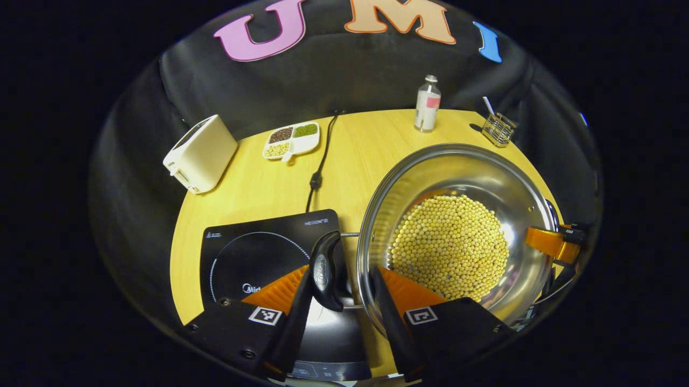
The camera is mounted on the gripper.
Does the camera see the white toaster at x=201, y=153 at a greater distance than the black induction cooktop at x=258, y=252?
Answer:
yes
Tell me if the wooden table at x=371, y=145 is farther away than point x=440, y=299.
Answer:
yes
Distance from camera: which is greater, point x=265, y=141 or the small bottle at x=427, y=103?
Answer:
point x=265, y=141
Let me know the depth of point x=229, y=280. Report lengths in centimeters. Digits only.
Answer:
18.2
